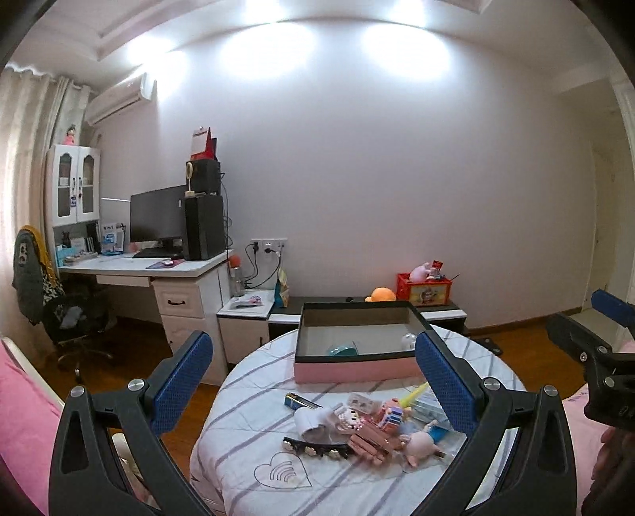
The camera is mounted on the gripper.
Estimate how far point 232,428 lies from point 214,114 in the physical scene. Use m. Answer in JSON. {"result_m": 1.82}
Checking: how far is point 295,74 from my camera right now (m)? Answer in JSON. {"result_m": 1.34}
Point 325,170 — depth (m)? Answer in JSON. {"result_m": 1.48}
More than 3 metres between the camera and point 324,194? Answer in JSON. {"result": false}
Determine whether point 328,100 or point 150,327 is closer to the camera. Answer in JSON. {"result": "point 328,100"}
Between point 150,327 and point 324,194, how far is it (m)? Answer in JSON. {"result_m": 1.94}
Could you work out the distance between point 295,74 and point 325,170 (m)? Answer in JSON. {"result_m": 0.77}
Could you check which is nearer to the camera, point 214,114 or point 232,428? Answer in JSON. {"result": "point 232,428"}
